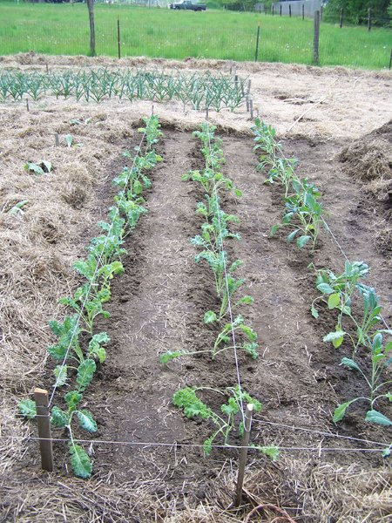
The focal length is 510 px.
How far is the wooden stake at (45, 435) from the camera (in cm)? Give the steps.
Opposite edges: (40, 388), (47, 471)
Physical size ≈ 38.9 cm
Size in the image = √((47 − 40)² + (471 − 388)²) = 83 px
Depth = focal length × physical size / size in the image = 510 × 38.9 / 83 = 239.0 cm
